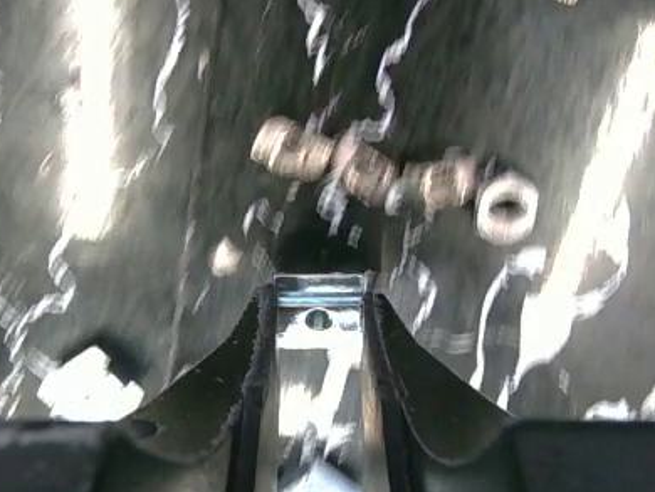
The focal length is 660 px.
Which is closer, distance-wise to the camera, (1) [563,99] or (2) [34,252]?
(1) [563,99]

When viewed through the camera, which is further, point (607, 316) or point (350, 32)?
point (607, 316)

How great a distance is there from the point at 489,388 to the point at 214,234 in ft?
0.27

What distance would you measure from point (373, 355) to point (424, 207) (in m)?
0.05

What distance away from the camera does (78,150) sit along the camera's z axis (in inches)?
5.65

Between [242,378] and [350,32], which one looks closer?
[242,378]

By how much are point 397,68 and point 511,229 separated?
4.3 centimetres

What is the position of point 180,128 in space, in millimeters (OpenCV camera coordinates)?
(-31, -25, 140)

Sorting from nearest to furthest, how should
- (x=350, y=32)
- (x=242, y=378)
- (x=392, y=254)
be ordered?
(x=242, y=378) < (x=350, y=32) < (x=392, y=254)

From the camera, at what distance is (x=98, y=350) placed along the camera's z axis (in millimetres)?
168

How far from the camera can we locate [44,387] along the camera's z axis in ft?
0.58

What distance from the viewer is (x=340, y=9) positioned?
0.416ft

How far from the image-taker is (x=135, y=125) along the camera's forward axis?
14.0 cm

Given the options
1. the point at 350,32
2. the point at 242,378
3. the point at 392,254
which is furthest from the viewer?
the point at 392,254

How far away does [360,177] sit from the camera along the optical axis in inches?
5.56

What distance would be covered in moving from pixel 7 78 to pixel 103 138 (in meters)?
0.02

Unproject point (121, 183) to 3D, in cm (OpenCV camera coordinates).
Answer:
(-4.6, -1.4, 14.7)

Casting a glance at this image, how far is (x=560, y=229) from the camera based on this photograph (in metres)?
0.15

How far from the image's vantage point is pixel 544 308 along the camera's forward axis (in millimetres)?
160

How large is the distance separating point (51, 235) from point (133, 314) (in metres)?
0.03

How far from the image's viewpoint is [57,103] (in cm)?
13.8

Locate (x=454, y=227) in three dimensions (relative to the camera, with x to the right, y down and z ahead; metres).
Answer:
(0.029, -0.004, 0.150)

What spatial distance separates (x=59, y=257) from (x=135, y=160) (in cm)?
3.3
